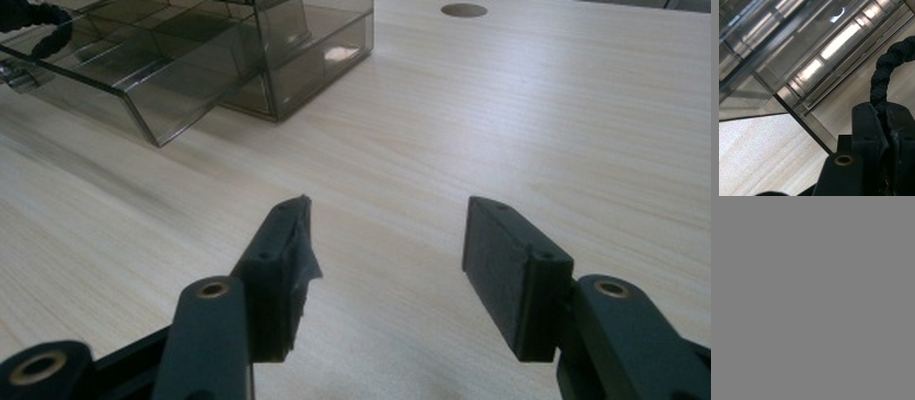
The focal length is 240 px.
**Which is the more faraway one, the spot at pixel (721, 175) or the spot at pixel (828, 183)?**
the spot at pixel (721, 175)

**Which one is more in the foreground, the spot at pixel (886, 184) or the spot at pixel (848, 179)?**
the spot at pixel (848, 179)

**From the camera, how far is the spot at pixel (876, 103)? [cm] Roughly is fine. Don't use digits.**
ten centimetres

**In this picture, how far from the camera is the spot at pixel (871, 157)? [cm] Roughly is fine. Don't use digits.**
eight centimetres

